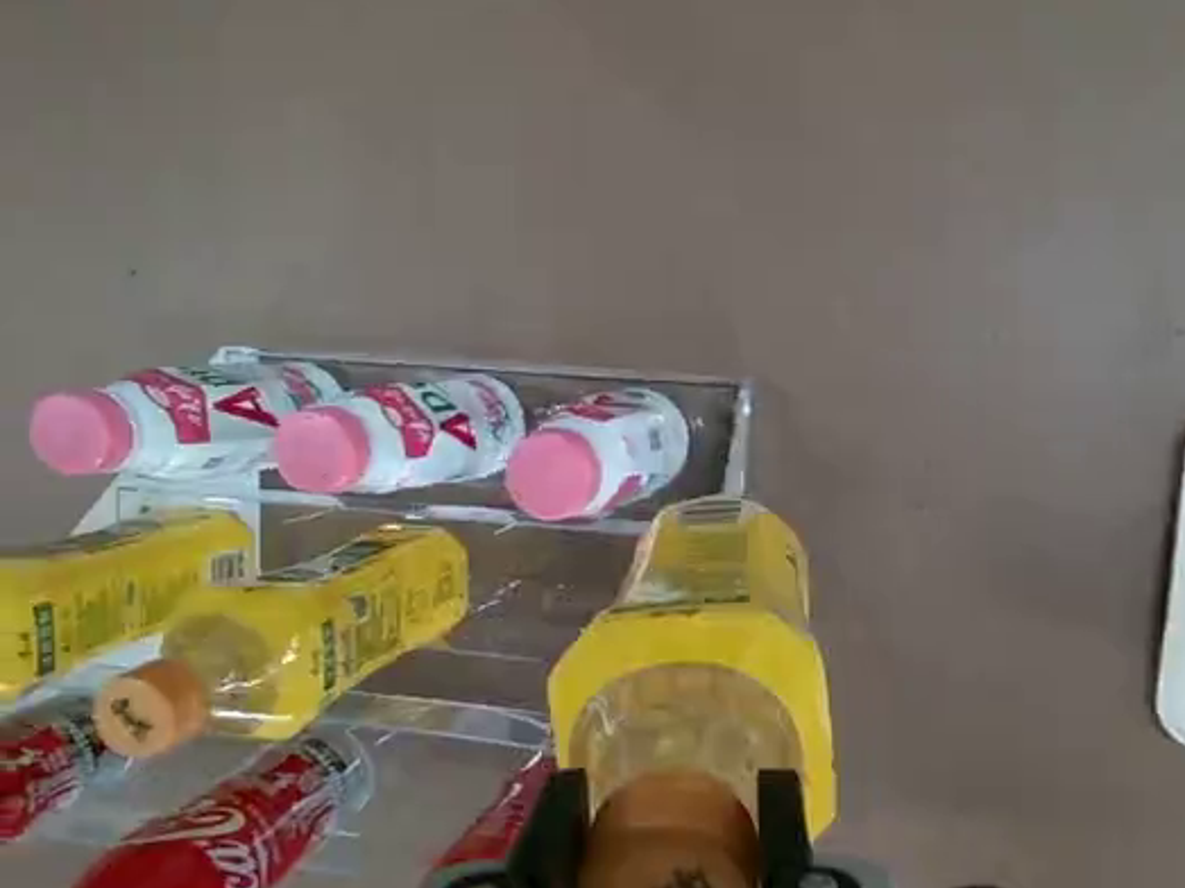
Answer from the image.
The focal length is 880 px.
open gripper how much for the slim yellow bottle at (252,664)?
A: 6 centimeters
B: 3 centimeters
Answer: A
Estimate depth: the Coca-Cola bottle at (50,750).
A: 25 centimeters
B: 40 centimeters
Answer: B
